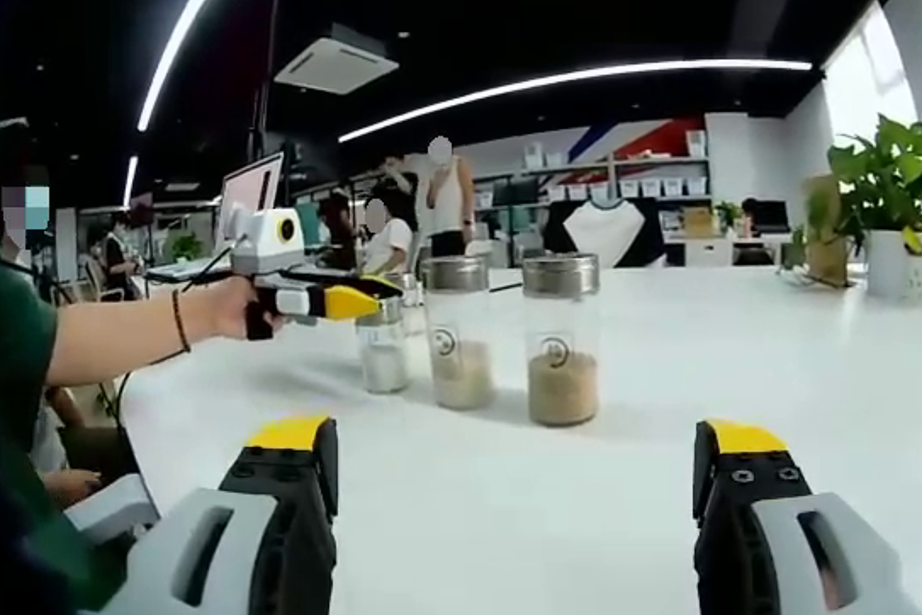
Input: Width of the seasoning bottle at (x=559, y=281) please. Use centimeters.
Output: around 4.8 cm
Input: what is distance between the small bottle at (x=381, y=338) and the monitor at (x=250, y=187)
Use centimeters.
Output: around 74.0 cm
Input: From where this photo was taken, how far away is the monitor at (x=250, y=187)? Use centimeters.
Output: around 72.6 cm
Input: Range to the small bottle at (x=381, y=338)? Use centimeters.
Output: around 30.6 cm
